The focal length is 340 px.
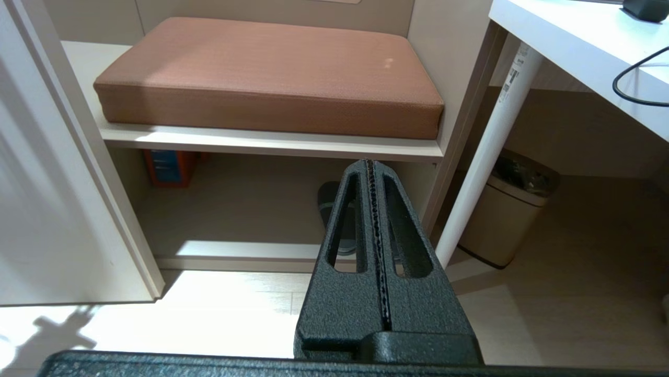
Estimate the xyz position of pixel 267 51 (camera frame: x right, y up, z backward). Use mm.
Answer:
(-159, 318, -777)

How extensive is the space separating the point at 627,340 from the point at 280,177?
3.468ft

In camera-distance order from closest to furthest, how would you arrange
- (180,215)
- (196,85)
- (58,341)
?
(196,85) < (58,341) < (180,215)

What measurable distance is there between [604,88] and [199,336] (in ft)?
2.798

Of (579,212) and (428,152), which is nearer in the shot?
(428,152)

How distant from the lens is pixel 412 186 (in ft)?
2.790

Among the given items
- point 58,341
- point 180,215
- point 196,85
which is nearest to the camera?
point 196,85

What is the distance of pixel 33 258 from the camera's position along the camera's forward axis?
693 millimetres

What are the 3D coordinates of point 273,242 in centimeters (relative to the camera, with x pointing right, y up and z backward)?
(-17.3, -14.7, -92.3)

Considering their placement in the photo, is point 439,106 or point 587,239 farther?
point 587,239

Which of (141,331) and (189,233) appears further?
(189,233)

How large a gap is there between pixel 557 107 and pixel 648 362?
0.813m

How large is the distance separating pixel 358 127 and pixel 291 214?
16.26 inches

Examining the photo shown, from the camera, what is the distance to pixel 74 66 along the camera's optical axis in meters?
0.814

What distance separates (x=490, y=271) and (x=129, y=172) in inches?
41.42

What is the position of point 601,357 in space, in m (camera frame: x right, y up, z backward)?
(0.653, -0.416, -0.819)

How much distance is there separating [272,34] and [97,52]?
1.533ft

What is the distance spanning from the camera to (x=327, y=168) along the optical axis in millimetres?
1153

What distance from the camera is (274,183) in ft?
3.558

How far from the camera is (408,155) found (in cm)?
67.1

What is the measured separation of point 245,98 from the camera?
640 millimetres

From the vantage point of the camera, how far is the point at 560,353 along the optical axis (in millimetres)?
816

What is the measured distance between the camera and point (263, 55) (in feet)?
2.486
